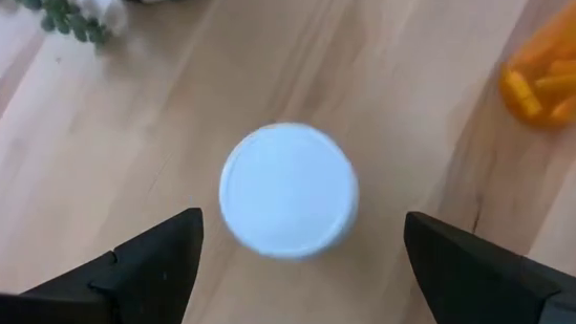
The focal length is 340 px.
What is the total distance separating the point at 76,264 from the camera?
16.4 cm

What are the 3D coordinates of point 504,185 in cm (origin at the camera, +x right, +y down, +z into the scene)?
(9.1, 1.0, 14.4)

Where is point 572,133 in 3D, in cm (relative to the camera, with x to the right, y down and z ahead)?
(11.8, -1.2, 14.4)

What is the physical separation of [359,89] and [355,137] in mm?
23

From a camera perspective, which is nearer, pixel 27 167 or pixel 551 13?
pixel 551 13

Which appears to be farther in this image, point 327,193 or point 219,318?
point 219,318

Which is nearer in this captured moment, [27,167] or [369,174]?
[369,174]

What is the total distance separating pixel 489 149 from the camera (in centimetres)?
14.7

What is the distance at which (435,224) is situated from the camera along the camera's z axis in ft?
0.31

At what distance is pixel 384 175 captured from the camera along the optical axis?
151 millimetres

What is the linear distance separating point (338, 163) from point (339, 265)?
0.254ft

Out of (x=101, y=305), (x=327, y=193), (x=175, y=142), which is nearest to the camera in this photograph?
(x=101, y=305)

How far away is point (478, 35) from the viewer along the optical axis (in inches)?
6.14

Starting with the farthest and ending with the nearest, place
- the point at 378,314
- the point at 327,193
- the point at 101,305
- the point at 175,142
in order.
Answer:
the point at 175,142, the point at 378,314, the point at 327,193, the point at 101,305

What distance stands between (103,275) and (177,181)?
10.4 centimetres

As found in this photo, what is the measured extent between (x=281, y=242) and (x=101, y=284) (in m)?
0.04

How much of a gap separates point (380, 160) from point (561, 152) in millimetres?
73

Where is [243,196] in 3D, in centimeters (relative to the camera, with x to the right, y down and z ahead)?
(-1.1, 0.9, 8.7)

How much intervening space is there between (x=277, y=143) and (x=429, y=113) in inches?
3.69

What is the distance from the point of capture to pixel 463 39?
6.17 inches

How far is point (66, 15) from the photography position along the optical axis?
16.5cm

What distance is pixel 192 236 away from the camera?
0.09 meters

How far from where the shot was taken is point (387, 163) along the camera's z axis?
0.15m
